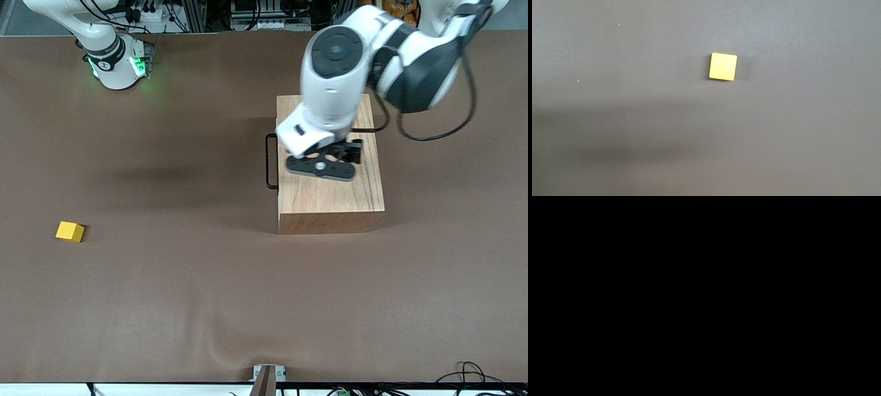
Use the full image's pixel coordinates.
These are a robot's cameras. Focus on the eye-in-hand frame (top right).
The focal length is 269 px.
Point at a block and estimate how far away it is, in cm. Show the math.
Location: (722, 66)
Edge pixels: (721, 79), (724, 53)
Apparent size = √((724 - 721)² + (79 - 53)²) = 26 px
Physical size ≈ 5.2 cm
Distance = focal length · physical size / apparent size = 269 · 5.2 / 26 = 53.8 cm
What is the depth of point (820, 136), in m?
0.611
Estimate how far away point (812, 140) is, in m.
0.614
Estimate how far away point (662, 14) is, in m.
0.553
